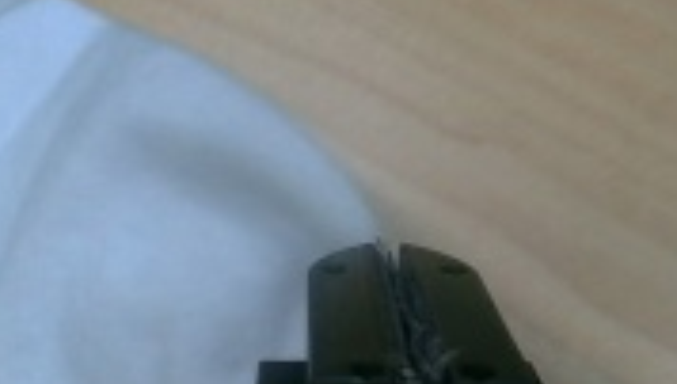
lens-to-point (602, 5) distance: 8.1 inches.
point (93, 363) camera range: 6.4 inches.
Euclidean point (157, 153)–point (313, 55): 1.8 inches.
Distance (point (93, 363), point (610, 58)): 5.3 inches.
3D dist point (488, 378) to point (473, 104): 4.8 inches.
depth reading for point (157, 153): 7.1 inches.
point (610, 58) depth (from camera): 7.8 inches.
